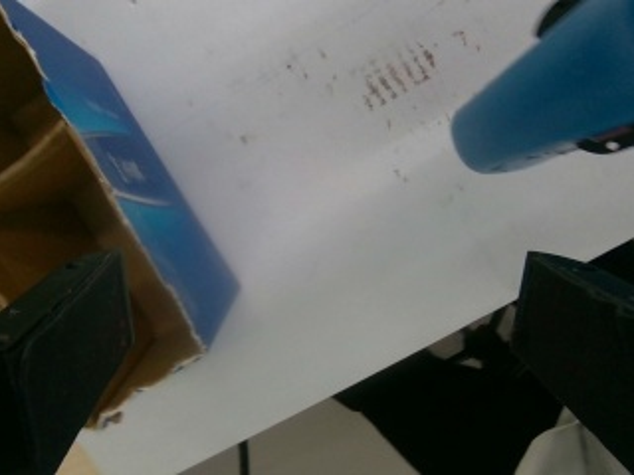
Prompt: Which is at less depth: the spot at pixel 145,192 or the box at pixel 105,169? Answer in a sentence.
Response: Comparing the spot at pixel 145,192 with the box at pixel 105,169, the nearer to the camera is the box at pixel 105,169.

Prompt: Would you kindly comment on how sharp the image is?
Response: The image is rather soft and slightly blurry overall.

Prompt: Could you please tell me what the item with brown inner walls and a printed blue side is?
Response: It is an open cardboard box.

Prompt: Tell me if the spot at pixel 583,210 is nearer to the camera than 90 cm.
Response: Yes.

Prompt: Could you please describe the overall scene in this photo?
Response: A pale, scuffed surface stretches diagonally across the view, with an open cardboard container on the left and a blue object with black parts at the upper right. Dark gripper fingers show at the left and right edges. Beyond the edge of the surface, there are dark and light shapes below.

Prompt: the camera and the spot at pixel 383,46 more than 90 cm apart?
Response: No.

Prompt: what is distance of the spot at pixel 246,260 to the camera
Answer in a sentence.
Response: The distance from the camera to the spot at pixel 246,260 is 40.1 cm.

